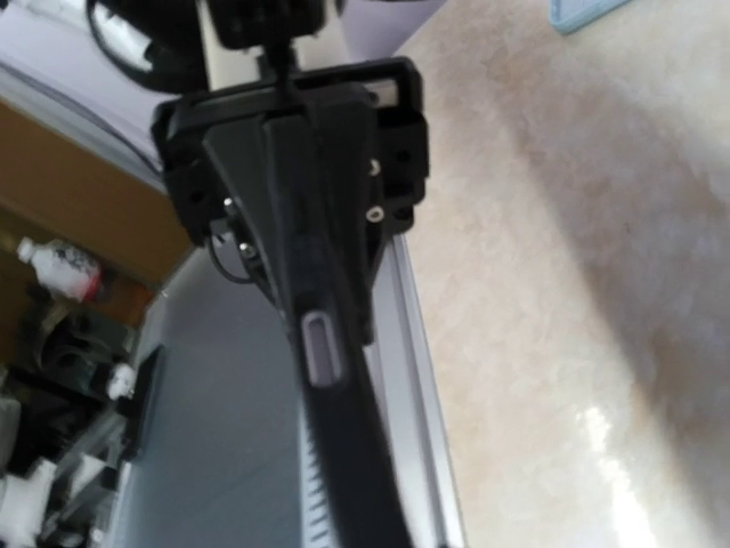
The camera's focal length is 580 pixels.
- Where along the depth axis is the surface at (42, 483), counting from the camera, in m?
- Estimated at 0.865 m.
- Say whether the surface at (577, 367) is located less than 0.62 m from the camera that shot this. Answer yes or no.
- Yes.
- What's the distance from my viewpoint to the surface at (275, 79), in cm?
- Close to 20.8 cm.
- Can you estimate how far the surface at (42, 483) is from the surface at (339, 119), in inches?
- The distance is about 37.3 in.
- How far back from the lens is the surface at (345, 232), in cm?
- It's about 16.5 cm away.
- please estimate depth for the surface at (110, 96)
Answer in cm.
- Roughly 68.8 cm.
